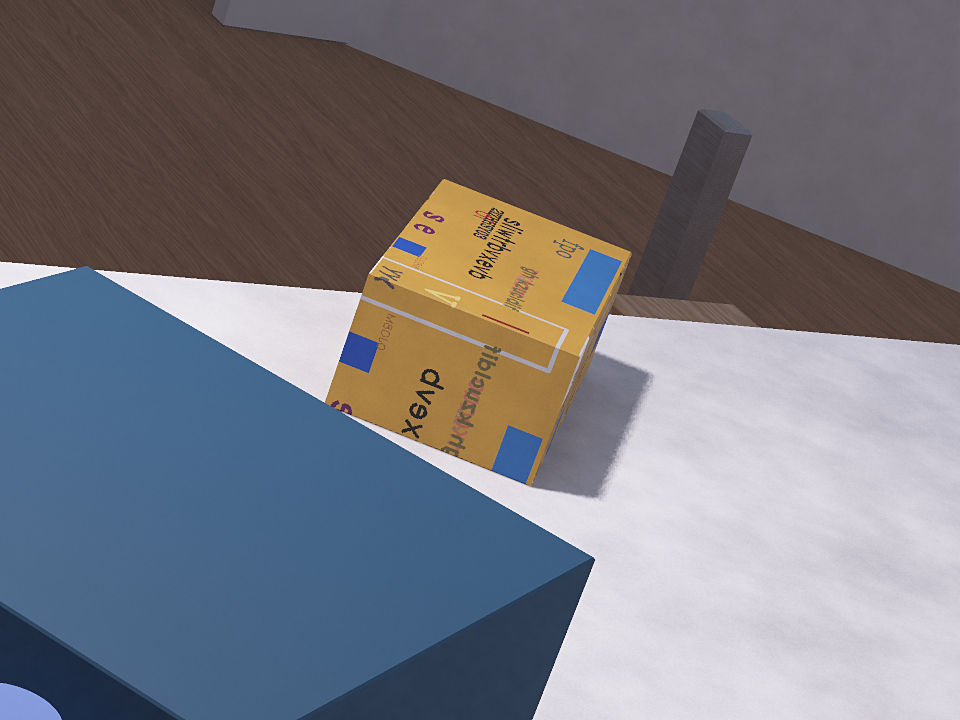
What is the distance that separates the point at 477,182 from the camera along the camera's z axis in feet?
12.960

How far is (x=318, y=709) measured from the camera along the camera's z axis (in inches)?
30.60

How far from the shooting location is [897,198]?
4199 millimetres

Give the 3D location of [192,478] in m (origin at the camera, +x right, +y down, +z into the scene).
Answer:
(-0.089, 0.037, 0.878)

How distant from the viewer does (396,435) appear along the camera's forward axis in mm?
1203

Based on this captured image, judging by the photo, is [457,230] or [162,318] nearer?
[162,318]

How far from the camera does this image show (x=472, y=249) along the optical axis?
124.8 centimetres

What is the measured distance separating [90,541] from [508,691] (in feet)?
0.528

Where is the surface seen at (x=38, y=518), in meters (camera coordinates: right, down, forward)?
(-0.129, 0.046, 0.822)

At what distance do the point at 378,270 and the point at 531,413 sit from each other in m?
0.088

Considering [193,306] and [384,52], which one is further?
[384,52]

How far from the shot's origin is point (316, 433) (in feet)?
3.074

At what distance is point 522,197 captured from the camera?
395.6 cm

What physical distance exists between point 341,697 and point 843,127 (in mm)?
3474

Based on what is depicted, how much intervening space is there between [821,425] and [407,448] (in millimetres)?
268

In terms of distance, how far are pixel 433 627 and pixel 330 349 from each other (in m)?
0.433

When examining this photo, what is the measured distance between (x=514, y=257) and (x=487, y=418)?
0.095 metres

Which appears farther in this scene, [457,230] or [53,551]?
[457,230]

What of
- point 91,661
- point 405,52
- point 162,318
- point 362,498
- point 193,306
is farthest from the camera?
point 405,52

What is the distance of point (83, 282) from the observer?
3.234 feet

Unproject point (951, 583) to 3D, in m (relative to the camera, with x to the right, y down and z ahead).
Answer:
(0.210, 0.099, 1.255)

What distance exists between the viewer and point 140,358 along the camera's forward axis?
945 millimetres

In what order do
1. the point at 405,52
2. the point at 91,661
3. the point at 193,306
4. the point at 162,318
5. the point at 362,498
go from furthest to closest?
the point at 405,52 → the point at 193,306 → the point at 162,318 → the point at 362,498 → the point at 91,661
